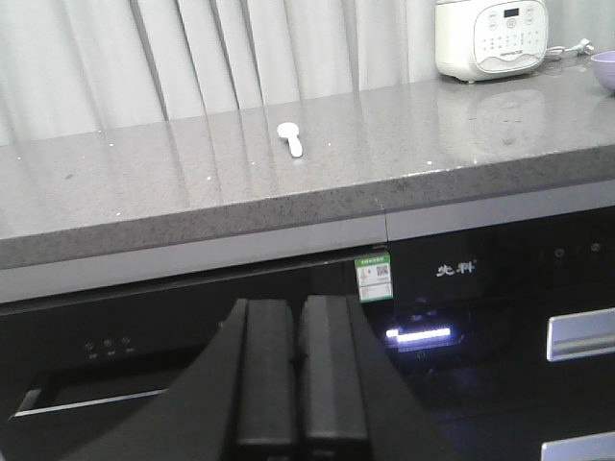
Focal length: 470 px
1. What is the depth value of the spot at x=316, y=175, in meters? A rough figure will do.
0.62m
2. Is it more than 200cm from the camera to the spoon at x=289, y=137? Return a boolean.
False
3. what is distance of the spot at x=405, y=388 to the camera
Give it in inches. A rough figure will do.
3in
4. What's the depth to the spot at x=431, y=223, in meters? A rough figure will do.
0.60m
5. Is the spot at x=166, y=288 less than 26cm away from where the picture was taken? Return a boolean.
False
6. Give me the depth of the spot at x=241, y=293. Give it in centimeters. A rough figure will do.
61cm
